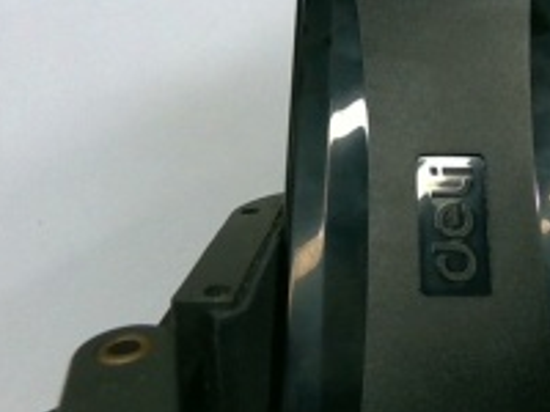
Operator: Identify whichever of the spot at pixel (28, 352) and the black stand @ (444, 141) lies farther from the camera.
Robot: The spot at pixel (28, 352).
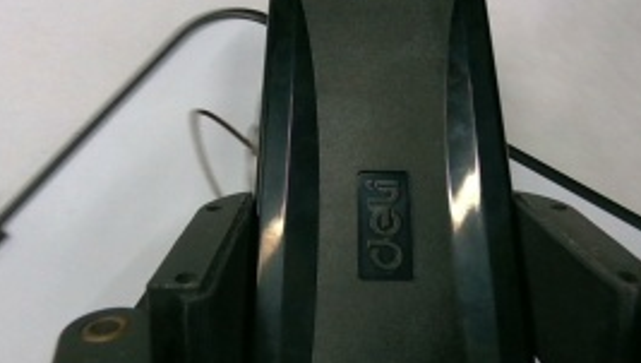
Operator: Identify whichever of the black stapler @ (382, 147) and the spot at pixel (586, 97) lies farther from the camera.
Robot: The spot at pixel (586, 97).
